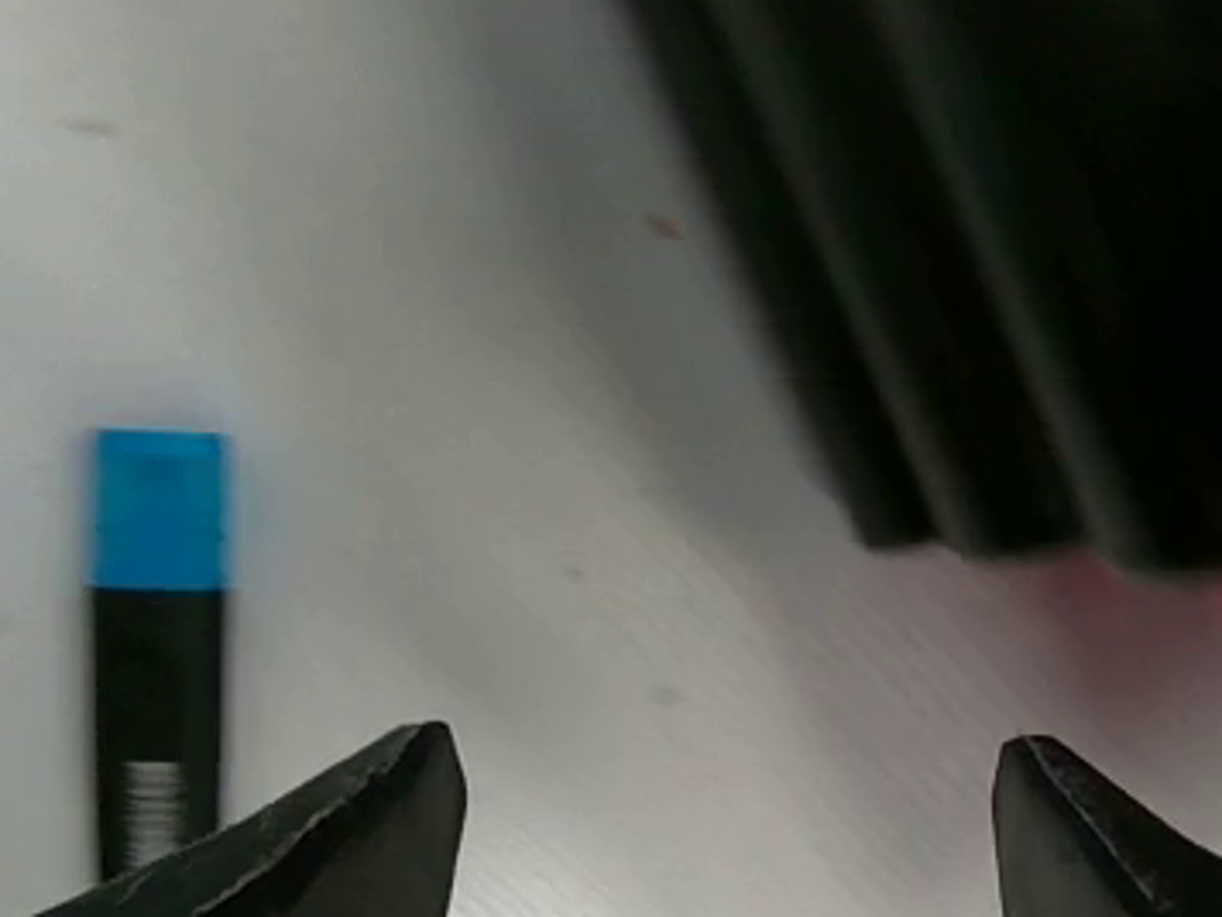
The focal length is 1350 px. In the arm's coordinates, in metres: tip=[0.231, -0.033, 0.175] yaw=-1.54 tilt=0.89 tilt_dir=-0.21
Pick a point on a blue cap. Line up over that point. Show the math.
Blue cap: pixel (159, 510)
Going straight down, the gripper lands at: (547, 665)
Gap right in the picture ≈ -0.081 m
Gap up in the picture ≈ 0.034 m
Picture right, in the arm's axes = (cos(yaw), sin(yaw)) = (cos(-1.54), sin(-1.54)) = (0.031, -1.000)
Picture up, in the arm's axes = (-sin(yaw), cos(yaw)) = (1.000, 0.031)
Move = gap right * picture right + gap up * picture up = -0.081 * (0.031, -1.000) + 0.034 * (1.000, 0.031) = (0.031, 0.082) m
New position = tip + move = (0.231, -0.033) + (0.031, 0.082) = (0.262, 0.049) m
Length of the move = sqrt(0.031^2 + 0.082^2) = 0.088 m
Already lined up (within 0.02 m)? 0.088 >= 0.02, so no
